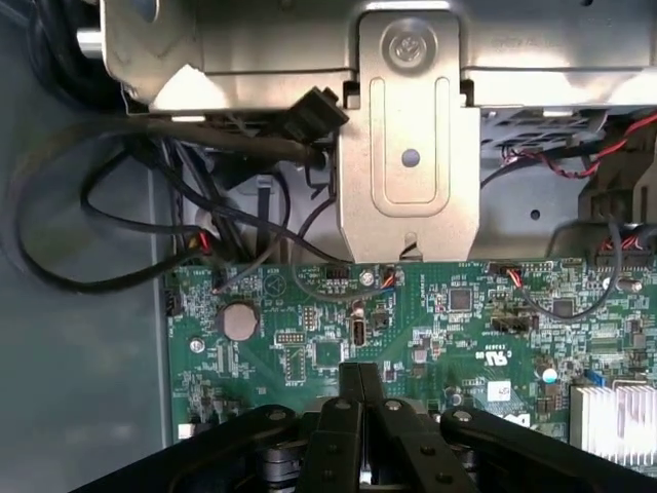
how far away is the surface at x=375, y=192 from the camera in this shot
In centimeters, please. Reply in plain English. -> Depth: 14 cm.
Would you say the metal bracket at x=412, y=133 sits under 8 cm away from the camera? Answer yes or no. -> No.
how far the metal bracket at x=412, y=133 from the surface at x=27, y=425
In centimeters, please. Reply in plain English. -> Roughly 24 cm in a straight line.
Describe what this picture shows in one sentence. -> A black gripper reaches over a green circuit board inside an opened electronic device, with metal parts and loose cables around it.
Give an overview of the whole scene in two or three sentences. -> The view looks down into an opened piece of electronics, with a green circuit board across the lower part and silver metal parts along the top. Black cables loop across the left side, and a twisted red and black wire pair runs at the upper right. A black gripper comes in from the bottom edge, and a plain gray surface fills the left.
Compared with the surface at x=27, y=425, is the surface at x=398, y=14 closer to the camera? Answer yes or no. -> Yes.
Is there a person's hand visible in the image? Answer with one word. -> No
